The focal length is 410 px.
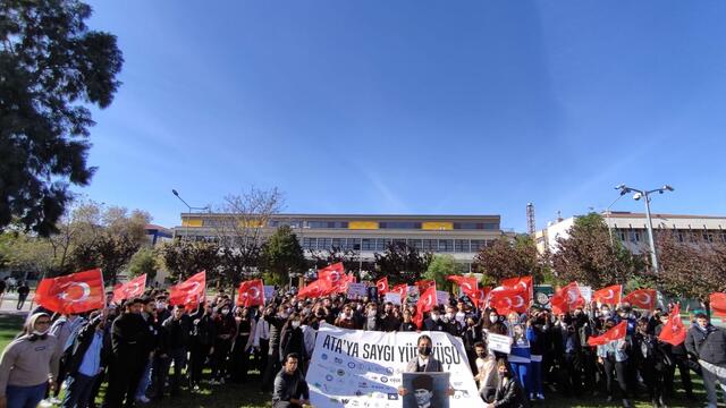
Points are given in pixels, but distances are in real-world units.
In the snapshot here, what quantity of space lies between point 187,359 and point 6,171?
14283 millimetres

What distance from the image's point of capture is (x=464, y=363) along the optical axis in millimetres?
8867

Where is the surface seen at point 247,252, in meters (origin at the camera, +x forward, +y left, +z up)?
(31.19, 8.80, -3.68)

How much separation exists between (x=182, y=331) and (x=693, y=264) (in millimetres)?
20212

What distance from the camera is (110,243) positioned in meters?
33.2

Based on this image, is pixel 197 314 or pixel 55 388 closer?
pixel 55 388

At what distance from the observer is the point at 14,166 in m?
18.5

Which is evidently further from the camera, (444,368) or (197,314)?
(197,314)

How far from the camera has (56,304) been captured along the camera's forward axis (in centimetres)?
720

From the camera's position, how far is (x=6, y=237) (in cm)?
3684

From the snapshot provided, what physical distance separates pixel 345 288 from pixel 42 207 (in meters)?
16.5

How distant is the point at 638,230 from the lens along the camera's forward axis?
6300 cm

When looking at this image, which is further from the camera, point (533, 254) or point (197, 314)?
point (533, 254)

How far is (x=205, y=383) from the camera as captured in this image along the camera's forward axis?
34.5 ft

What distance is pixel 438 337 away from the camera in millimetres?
9312

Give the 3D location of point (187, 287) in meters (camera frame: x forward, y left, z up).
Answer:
(11.12, 4.77, -2.27)

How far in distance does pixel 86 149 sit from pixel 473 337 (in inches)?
880

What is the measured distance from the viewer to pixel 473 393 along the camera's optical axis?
8.26m

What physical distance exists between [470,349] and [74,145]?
22412mm

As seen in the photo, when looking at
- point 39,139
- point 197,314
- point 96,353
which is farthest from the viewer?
point 39,139

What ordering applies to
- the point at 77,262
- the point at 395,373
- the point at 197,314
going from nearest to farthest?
1. the point at 395,373
2. the point at 197,314
3. the point at 77,262

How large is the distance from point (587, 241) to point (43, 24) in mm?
33459

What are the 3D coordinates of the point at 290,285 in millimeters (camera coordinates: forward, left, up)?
(50031, 8827, -9939)
